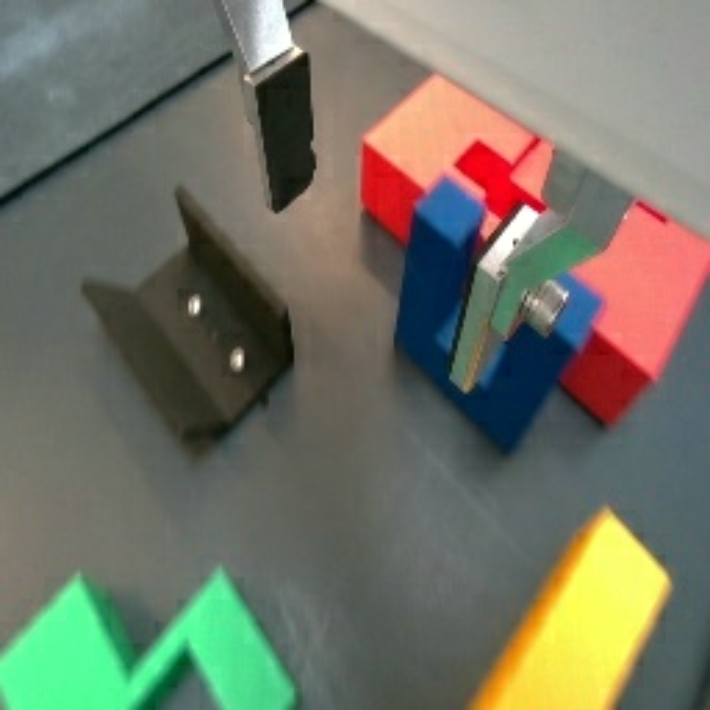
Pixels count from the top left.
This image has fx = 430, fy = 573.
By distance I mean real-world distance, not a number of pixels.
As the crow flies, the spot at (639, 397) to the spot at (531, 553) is 12.4 cm.
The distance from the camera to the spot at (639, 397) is 30.3 cm.
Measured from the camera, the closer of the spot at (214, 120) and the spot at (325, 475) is the spot at (325, 475).
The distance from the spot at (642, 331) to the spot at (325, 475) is 20.5 cm.
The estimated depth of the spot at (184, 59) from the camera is 43.7 cm.
